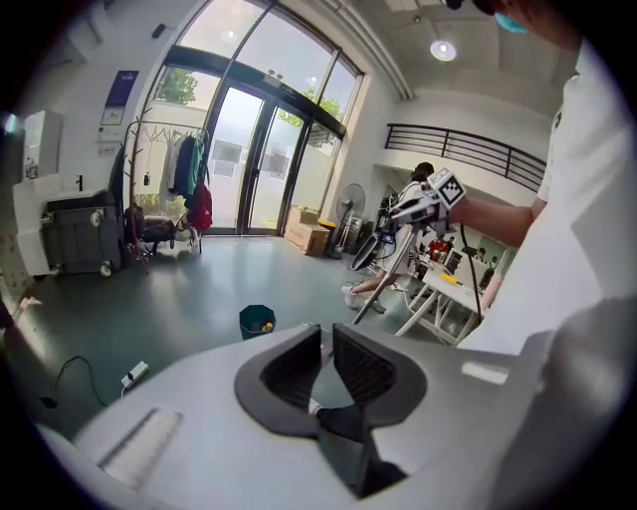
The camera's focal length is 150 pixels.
[request] Give the depth of the point at (256, 158) relative to the camera.
[reply] 2.02 metres.
[request] depth from camera for the point at (406, 149)
[reply] 3.02 metres.
[request] What's the depth to the point at (303, 144)?
[reply] 2.38 metres.
[request] Find the distance between the point at (344, 118) and the camera.
[reply] 2.67 metres.
[request] Quick one: depth of the point at (413, 204)?
[reply] 0.36 metres.
[request] What's the range from the camera to the point at (405, 156)?
[reply] 3.00 metres.
